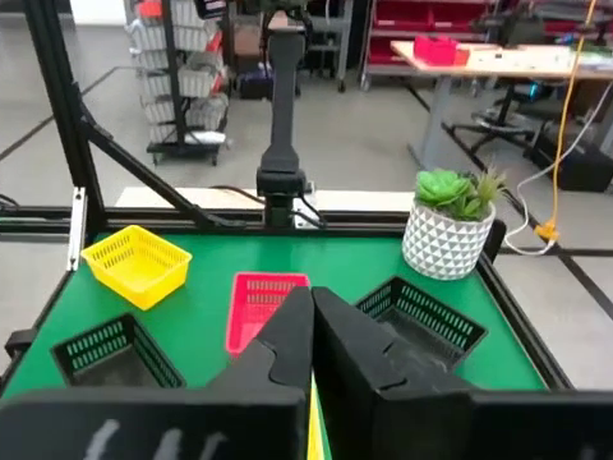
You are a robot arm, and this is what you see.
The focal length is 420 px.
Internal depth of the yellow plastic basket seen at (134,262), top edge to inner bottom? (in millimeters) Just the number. 52
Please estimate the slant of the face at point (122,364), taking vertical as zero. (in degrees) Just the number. 89
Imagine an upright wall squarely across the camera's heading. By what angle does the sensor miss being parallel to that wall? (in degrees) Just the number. 37
